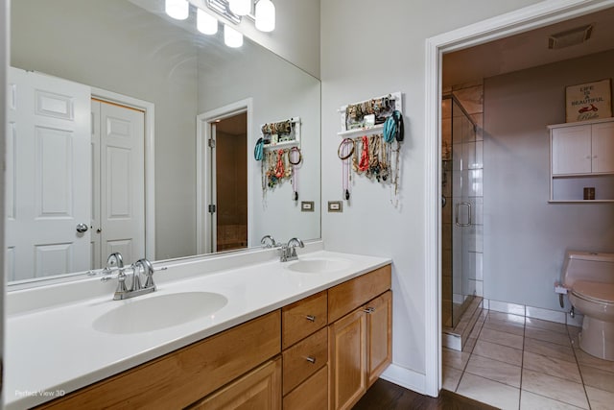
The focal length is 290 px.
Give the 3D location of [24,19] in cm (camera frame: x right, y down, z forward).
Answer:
(-95, -63, 98)

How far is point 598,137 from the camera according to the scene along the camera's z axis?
8.18ft

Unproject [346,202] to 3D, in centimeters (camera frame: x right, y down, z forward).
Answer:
(28, -2, 206)

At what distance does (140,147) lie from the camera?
1.28 m

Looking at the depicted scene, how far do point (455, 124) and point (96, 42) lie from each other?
2.51m

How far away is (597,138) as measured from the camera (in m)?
2.50

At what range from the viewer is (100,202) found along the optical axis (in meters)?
1.15

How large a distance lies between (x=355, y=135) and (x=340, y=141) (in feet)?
0.42

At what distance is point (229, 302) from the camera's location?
1.01 metres

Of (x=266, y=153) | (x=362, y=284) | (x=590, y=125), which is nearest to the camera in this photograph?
(x=362, y=284)

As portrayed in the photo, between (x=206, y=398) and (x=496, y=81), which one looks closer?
(x=206, y=398)

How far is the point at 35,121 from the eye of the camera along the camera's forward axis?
0.99 metres

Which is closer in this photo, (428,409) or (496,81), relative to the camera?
(428,409)

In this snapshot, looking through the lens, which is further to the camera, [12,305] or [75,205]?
[75,205]

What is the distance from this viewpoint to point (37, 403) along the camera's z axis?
525 mm

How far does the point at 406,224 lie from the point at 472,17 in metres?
1.20

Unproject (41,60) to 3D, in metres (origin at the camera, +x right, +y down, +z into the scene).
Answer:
(-0.93, -0.51, 1.01)

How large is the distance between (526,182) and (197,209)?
122 inches

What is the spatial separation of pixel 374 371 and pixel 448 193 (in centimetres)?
149

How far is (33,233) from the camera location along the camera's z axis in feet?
3.25

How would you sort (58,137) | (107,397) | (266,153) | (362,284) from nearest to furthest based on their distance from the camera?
(107,397)
(58,137)
(362,284)
(266,153)

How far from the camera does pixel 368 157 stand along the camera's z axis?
192 cm

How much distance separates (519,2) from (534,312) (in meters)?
2.77
